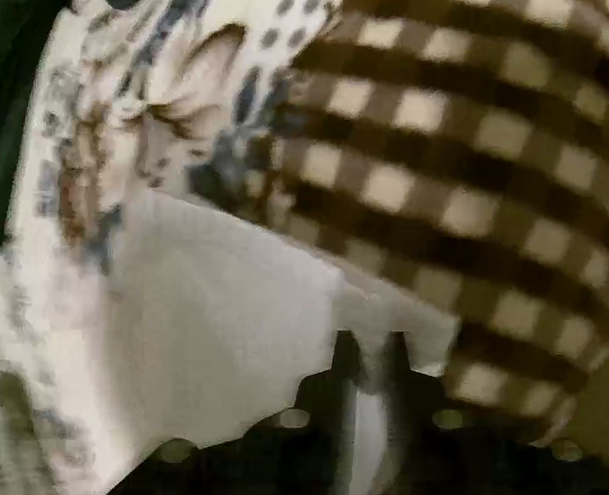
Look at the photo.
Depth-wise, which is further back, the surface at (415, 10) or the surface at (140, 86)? surface at (140, 86)
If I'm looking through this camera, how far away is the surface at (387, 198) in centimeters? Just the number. 17.9
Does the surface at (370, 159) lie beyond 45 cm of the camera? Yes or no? No
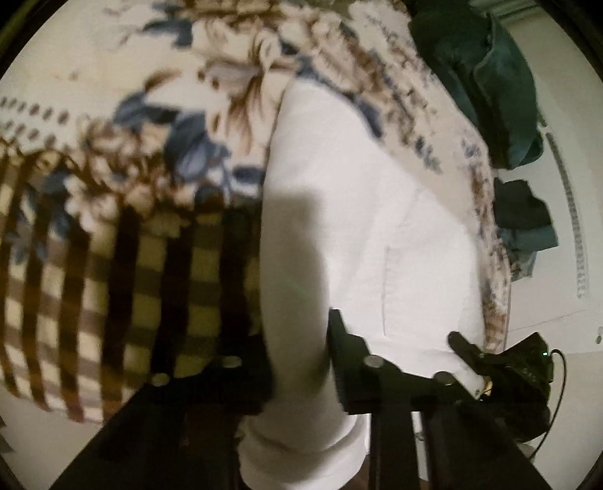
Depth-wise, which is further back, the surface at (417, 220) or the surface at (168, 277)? surface at (417, 220)
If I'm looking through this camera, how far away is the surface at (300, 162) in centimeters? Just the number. 14.8
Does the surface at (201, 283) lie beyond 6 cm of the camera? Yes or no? Yes
